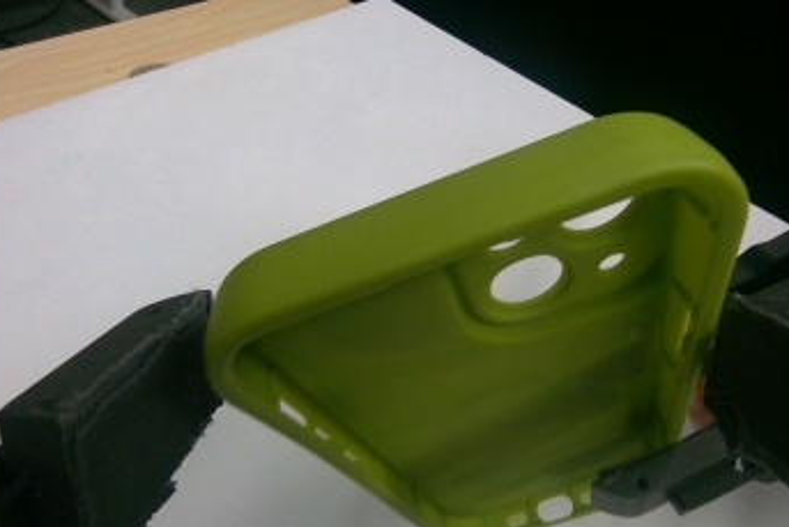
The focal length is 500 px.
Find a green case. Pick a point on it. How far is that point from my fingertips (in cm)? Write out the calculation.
Where the fingertips would meet: pixel (464, 304), depth ~ 11.2 cm
Green case: pixel (470, 385), depth ~ 11.0 cm
Forward = object depth - fingertip depth = 11.0 - 11.2 = -0.2 cm
Right of the fingertips ~ 0.1 cm
Down from the fingertips ~ 1.8 cm
Total distance = sqrt(forward**2 + right**2 + down**2) = sqrt((-0.2)**2 + 0.1**2 + 1.8**2) = 1.8 cm
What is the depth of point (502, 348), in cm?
11.4
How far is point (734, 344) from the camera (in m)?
0.082
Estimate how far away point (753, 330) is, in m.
0.078
